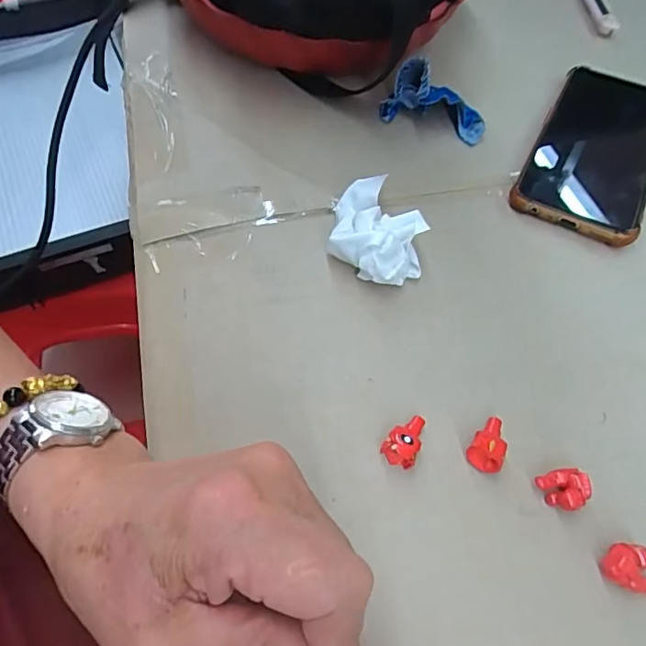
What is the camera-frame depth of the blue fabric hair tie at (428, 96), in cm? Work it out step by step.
Opposite edges: (382, 101), (485, 130)
Physical size across the line of sight ≈ 7.4 cm
Apparent size = √((485 − 382)² + (130 − 101)²) = 107 px
Focal length ≈ 520 px
Depth = focal length × physical size ÷ apparent size = 520 × 7.4 ÷ 107 = 36.0 cm
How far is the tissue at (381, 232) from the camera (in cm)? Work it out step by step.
Opposite edges: (382, 175), (381, 284)
Physical size across the line of sight ≈ 6.3 cm
Apparent size = √((382 − 381)² + (284 − 175)²) = 109 px
Depth = focal length × physical size ÷ apparent size = 520 × 6.3 ÷ 109 = 30.1 cm
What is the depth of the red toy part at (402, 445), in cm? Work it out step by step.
Opposite edges: (417, 415), (398, 466)
Physical size across the line of sight ≈ 2.6 cm
Apparent size = √((417 − 398)² + (466 − 415)²) = 54 px
Depth = focal length × physical size ÷ apparent size = 520 × 2.6 ÷ 54 = 25.0 cm
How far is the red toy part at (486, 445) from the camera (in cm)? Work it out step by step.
Opposite edges: (491, 416), (491, 474)
Physical size across the line of sight ≈ 2.8 cm
Apparent size = 474 − 416 = 58 px
Depth = focal length × physical size ÷ apparent size = 520 × 2.8 ÷ 58 = 25.1 cm
